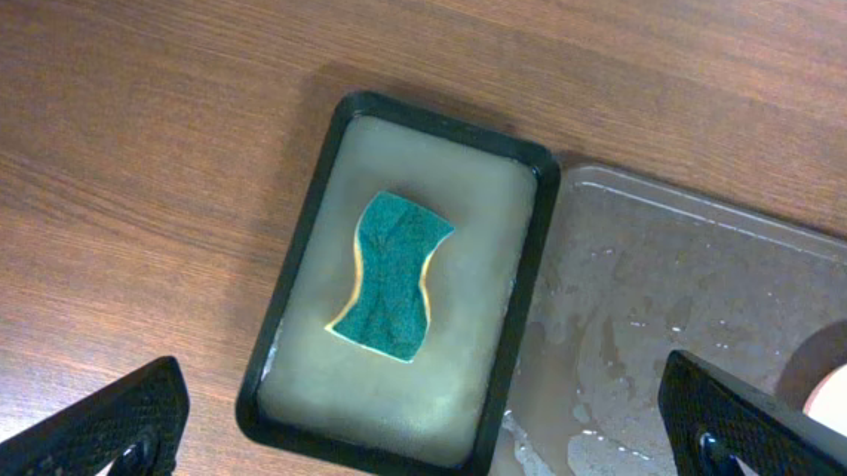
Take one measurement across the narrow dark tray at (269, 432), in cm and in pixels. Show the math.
Physical size ≈ 19.5 cm
Edge pixels: (285, 258), (523, 331)
Apparent size = √((523 − 285)² + (331 − 258)²) = 249 px
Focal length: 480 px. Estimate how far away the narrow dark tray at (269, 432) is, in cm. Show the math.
Distance from the camera = focal length × physical size / apparent size = 480 × 19.5 / 249 = 37.6 cm
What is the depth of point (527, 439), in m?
0.384
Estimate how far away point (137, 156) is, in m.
0.389
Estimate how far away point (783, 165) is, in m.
0.460
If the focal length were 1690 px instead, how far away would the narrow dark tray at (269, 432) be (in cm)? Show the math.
Distance from the camera = focal length × physical size / apparent size = 1690 × 19.5 / 249 = 132.3 cm
